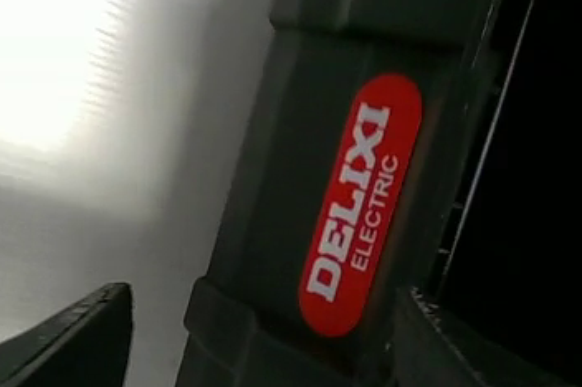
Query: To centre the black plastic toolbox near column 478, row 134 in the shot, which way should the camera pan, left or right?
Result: right
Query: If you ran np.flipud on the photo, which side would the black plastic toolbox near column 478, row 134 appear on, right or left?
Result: right
